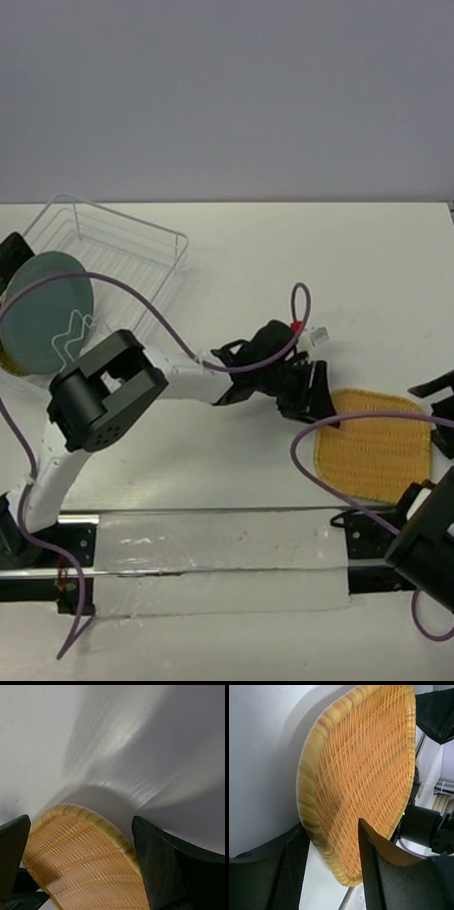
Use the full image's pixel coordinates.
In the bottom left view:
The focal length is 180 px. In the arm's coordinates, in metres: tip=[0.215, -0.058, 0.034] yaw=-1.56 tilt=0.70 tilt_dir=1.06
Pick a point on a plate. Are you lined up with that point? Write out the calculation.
Plate: at (87, 872)
Spot straight below the gripper: (84, 816)
Error right in the picture ≈ -0.002 m
Error up in the picture ≈ -0.083 m
Picture right, in the arm's axes = (cos(yaw), sin(yaw)) = (cos(-1.56), sin(-1.56)) = (0.011, -1.000)
Picture up, in the arm's axes = (-sin(yaw), cos(yaw)) = (1.000, 0.011)
Move = error right × picture right + error up × picture up = -0.002 × (0.011, -1.000) + (-0.083) × (1.000, 0.011) = (-0.083, 0.001) m
Goal = tip + move = (0.215, -0.058) + (-0.083, 0.001) = (0.132, -0.057) m
Distance to move = √((-0.083)² + 0.001²) = 0.083 m
Lined up (within 0.02 m)? 0.083 ≥ 0.02, so no
